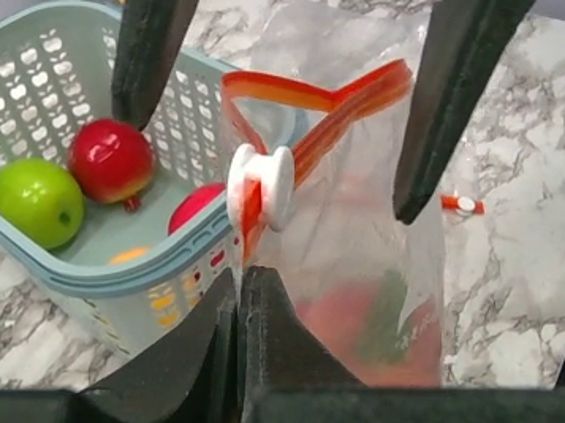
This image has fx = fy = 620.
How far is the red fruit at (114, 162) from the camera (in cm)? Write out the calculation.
Real size ≈ 7.3 cm
Edge pixels: (71, 149), (151, 175)
Size in the image = √((151 − 71)² + (175 − 149)²) = 84 px
Depth = focal length × real size / size in the image = 620 × 7.3 / 84 = 53.9 cm
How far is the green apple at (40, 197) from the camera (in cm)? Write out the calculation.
Real size ≈ 7.9 cm
Edge pixels: (2, 168), (78, 227)
Size in the image = √((78 − 2)² + (227 − 168)²) = 96 px
Depth = focal length × real size / size in the image = 620 × 7.9 / 96 = 51.0 cm
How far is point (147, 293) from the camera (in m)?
0.35
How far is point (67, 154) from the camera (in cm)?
56.9
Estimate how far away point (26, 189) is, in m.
0.51
